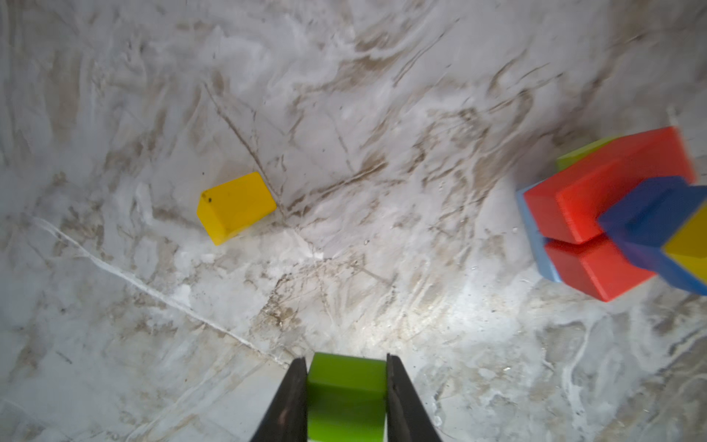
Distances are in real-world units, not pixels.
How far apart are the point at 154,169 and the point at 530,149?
271 millimetres

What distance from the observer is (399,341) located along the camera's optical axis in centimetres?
19.3

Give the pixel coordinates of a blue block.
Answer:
(650, 214)

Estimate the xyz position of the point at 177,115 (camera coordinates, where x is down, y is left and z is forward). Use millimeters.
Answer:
(-80, 126, 182)

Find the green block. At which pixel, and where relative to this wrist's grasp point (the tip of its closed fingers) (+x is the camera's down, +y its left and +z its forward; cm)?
(346,394), offset (0.2, 0.0, -0.8)

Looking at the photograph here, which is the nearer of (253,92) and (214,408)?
(253,92)

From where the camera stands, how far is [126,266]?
203 mm

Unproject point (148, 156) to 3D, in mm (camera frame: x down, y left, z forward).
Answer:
(-54, 153, 188)

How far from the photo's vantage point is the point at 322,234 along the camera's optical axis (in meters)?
0.186

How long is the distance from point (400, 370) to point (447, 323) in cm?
12.0

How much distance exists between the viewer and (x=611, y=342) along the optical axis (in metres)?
0.180

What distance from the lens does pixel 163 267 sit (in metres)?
0.201

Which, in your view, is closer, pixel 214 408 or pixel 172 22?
pixel 172 22

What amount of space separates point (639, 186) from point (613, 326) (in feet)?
0.367

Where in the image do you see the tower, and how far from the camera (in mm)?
(612, 218), 120 mm

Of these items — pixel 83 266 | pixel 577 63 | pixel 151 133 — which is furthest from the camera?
pixel 83 266

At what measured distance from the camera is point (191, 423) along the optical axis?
22.1cm

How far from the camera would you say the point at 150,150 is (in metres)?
0.187

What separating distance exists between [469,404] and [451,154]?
0.180 m

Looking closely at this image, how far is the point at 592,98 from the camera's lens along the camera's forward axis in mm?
158
